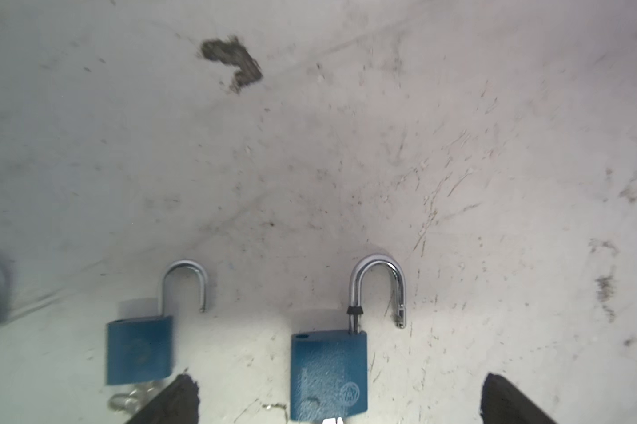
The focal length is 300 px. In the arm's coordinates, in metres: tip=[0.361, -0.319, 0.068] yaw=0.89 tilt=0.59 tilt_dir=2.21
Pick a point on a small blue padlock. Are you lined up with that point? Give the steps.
Small blue padlock: at (328, 354)
Where the gripper would land: (324, 351)
Error right in the picture ≈ 0.003 m
Error up in the picture ≈ -0.002 m
Picture right, in the arm's axes = (cos(yaw), sin(yaw)) = (cos(0.89), sin(0.89)) = (0.629, 0.777)
Picture up, in the arm's axes = (-sin(yaw), cos(yaw)) = (-0.777, 0.629)
Move = error right × picture right + error up × picture up = 0.003 × (0.629, 0.777) + (-0.002) × (-0.777, 0.629) = (0.003, 0.001) m
Goal = tip + move = (0.361, -0.319) + (0.003, 0.001) = (0.364, -0.318) m
Length of the move = √(0.003² + 0.001²) = 0.003 m
Lined up (within 0.02 m)? 0.003 < 0.02, so yes
